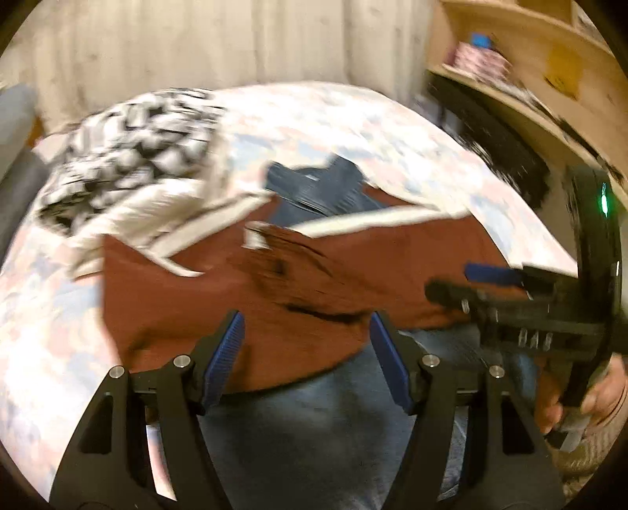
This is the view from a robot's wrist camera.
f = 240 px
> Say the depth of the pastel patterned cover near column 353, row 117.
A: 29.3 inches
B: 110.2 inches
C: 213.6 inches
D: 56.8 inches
A: 29.3 inches
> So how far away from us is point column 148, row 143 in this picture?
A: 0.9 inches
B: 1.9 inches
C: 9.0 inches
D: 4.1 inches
C: 9.0 inches
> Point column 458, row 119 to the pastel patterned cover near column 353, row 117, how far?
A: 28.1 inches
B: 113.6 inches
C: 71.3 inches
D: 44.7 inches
A: 28.1 inches
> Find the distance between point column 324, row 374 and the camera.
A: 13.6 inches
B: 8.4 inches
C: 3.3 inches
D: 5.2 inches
B: 8.4 inches
